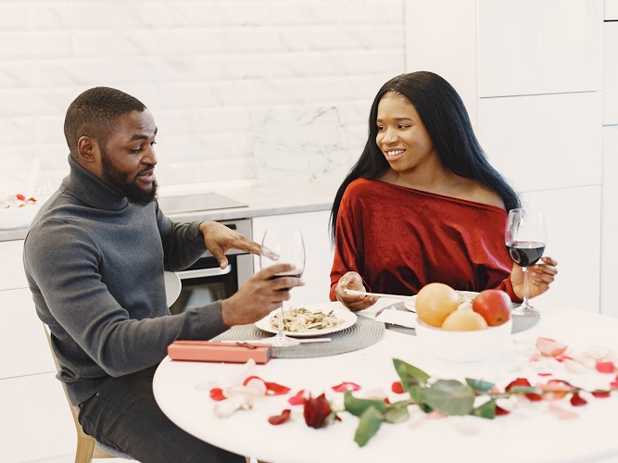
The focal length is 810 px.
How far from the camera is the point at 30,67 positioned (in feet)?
11.5

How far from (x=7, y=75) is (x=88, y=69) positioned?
13.2 inches

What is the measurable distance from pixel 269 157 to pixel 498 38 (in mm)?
1191

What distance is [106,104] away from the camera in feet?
6.83

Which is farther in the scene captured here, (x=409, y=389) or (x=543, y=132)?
(x=543, y=132)

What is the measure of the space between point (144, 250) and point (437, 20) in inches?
83.0

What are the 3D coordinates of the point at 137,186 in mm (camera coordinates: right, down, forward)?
(-455, -119, 2147)

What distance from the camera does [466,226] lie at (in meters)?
2.54

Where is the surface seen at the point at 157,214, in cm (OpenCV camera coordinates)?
(-47, -5, 253)

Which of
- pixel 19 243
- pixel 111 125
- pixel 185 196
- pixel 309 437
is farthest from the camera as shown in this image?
pixel 185 196

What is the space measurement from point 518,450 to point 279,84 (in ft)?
9.38

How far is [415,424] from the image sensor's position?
1374 millimetres

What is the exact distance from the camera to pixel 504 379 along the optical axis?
156 cm

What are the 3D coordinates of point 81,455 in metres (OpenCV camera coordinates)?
(-0.62, 0.62, 2.23)

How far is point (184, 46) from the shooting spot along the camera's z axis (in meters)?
3.71

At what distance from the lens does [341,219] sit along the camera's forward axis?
2616 millimetres

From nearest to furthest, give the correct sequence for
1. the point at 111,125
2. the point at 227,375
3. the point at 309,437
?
1. the point at 309,437
2. the point at 227,375
3. the point at 111,125

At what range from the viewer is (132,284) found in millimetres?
2148

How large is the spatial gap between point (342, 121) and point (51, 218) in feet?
7.36

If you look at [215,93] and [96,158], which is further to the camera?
[215,93]

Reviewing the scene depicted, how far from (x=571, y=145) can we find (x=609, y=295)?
77 cm

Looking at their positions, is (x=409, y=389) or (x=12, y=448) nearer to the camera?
(x=409, y=389)

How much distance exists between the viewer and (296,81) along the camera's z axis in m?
3.91
